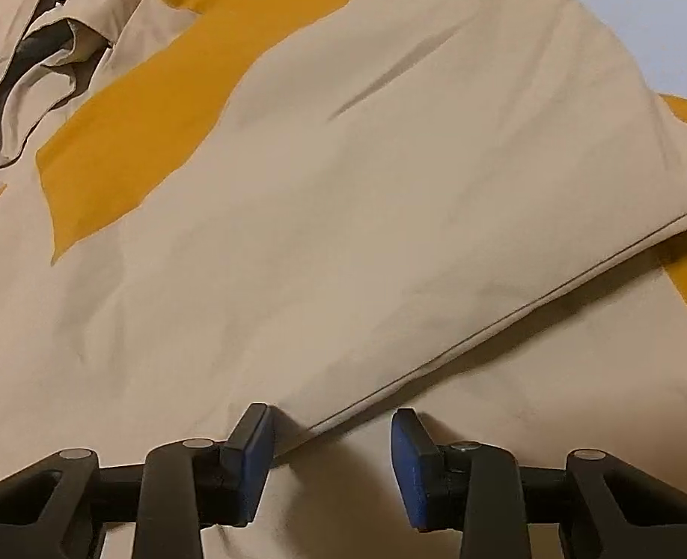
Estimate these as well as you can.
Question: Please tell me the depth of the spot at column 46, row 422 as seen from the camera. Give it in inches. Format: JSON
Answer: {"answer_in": 7.4}

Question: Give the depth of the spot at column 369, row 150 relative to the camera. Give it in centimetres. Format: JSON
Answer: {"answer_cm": 17.7}

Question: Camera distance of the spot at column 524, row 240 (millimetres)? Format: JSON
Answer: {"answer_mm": 155}

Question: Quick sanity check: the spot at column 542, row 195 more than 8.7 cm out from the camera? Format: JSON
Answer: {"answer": true}

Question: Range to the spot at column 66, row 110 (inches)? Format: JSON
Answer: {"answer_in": 12.8}

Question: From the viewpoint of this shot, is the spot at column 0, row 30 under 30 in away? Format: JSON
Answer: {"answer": true}

